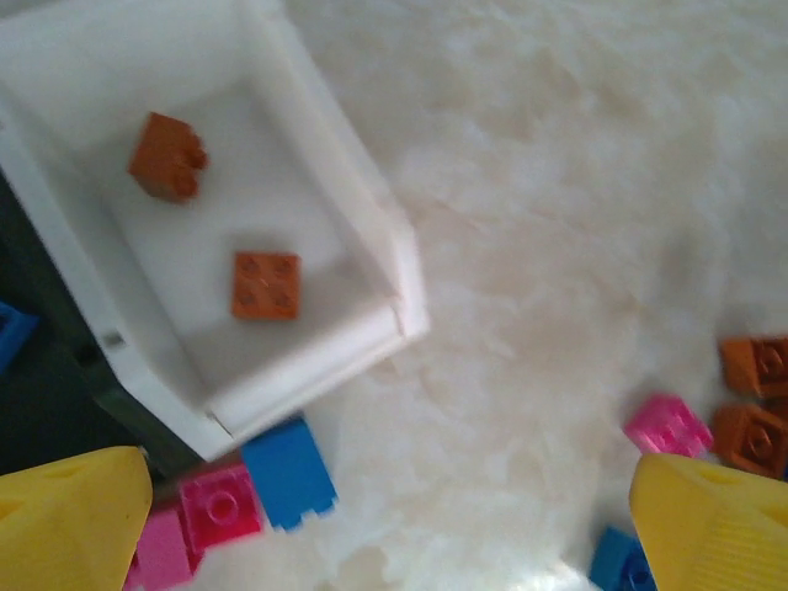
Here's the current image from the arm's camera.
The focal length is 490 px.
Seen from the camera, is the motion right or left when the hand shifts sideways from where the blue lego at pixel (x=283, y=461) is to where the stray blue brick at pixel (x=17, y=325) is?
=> left
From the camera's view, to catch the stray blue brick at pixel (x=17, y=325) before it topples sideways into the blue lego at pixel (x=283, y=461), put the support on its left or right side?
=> right
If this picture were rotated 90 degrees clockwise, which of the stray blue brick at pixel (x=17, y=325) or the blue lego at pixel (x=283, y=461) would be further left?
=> the blue lego
